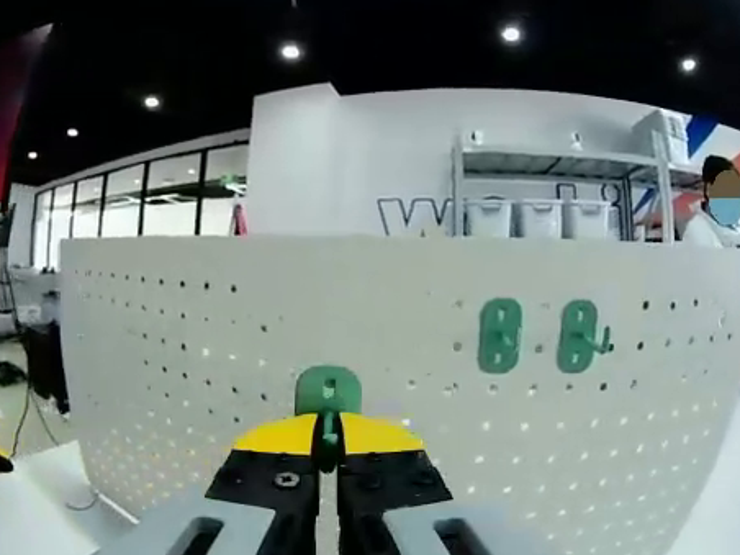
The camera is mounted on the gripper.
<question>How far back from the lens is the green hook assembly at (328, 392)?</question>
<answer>128 millimeters.</answer>
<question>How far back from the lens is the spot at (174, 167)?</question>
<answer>3655 millimeters.</answer>
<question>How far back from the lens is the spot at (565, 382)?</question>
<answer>186 millimeters.</answer>
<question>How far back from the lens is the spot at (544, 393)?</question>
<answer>189 millimeters.</answer>
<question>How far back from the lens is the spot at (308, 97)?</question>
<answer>2558 millimeters.</answer>
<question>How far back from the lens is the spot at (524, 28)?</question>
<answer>1961 millimeters.</answer>
